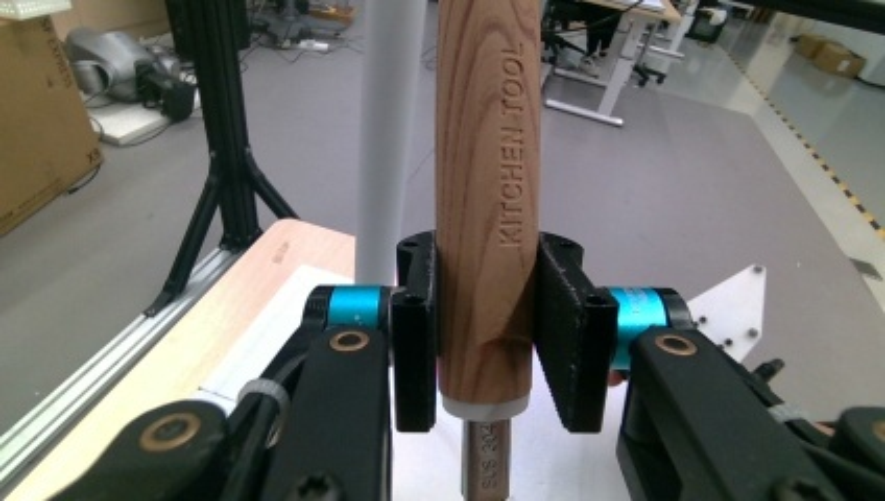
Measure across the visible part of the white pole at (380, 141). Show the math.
Physical span ≈ 1.8 cm
Opposite edges: (362, 141), (410, 142)
Span in pixels = √((410 - 362)² + (142 - 141)²) = 48 px
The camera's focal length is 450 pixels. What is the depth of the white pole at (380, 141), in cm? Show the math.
Depth = focal length · physical span / span in pixels = 450 · 1.8 / 48 = 16.9 cm
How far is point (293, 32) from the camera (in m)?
2.91
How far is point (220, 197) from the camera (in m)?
1.27
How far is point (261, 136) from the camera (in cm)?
197.1
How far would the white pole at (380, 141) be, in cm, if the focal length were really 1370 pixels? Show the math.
Depth = focal length · physical span / span in pixels = 1370 · 1.8 / 48 = 51.4 cm
